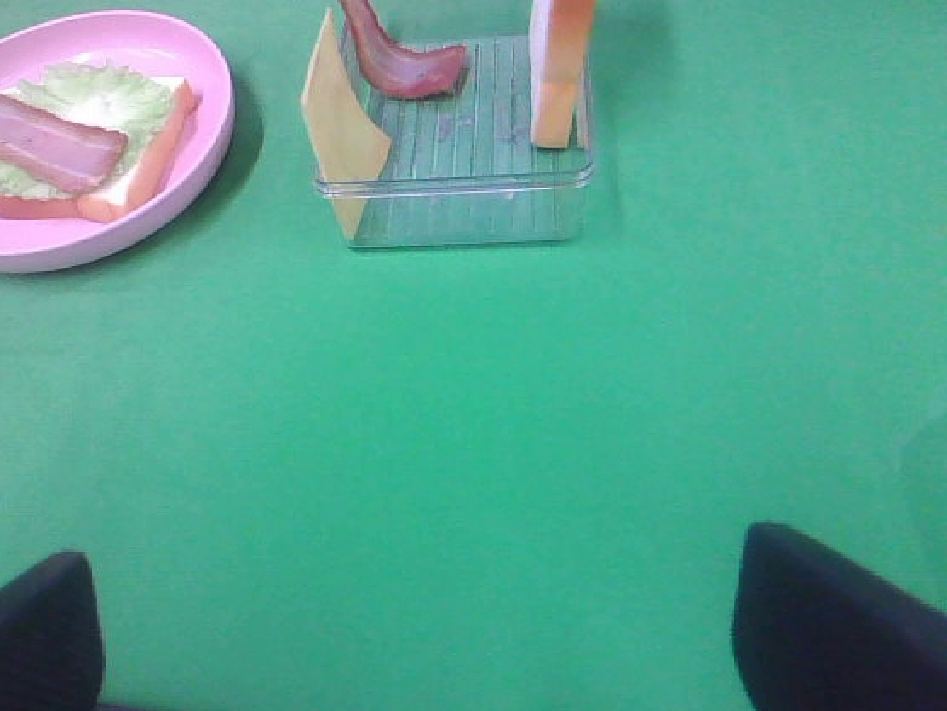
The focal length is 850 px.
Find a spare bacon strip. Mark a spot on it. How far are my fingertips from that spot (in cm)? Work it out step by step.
Where the fingertips would meet: at (403, 599), depth ≈ 12.0 cm
Spare bacon strip: at (407, 63), depth ≈ 50.8 cm
Ahead = object depth - fingertip depth = 50.8 - 12.0 = 38.8 cm
Right of the fingertips ≈ 0.3 cm
Down from the fingertips ≈ -21.8 cm
Distance = √(ahead² + right² + down²) = √(38.8² + 0.3² + (-21.8)²) = 44.5 cm
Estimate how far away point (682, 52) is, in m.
0.50
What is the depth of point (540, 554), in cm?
34.3
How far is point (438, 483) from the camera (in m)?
0.37
